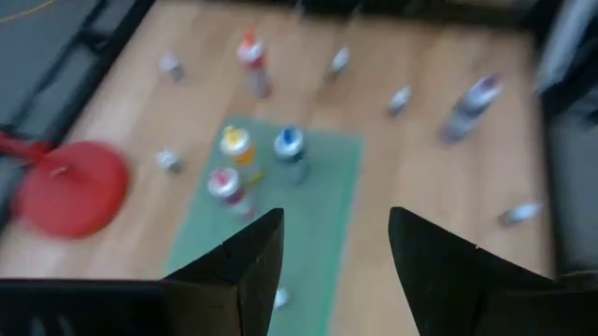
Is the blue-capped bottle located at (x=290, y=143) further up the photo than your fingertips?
Yes.

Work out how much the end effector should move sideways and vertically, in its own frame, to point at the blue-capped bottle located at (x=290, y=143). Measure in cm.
Left 2.4 centimeters, down 3.2 centimeters.

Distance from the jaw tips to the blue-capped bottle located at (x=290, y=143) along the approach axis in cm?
23.8 centimeters.

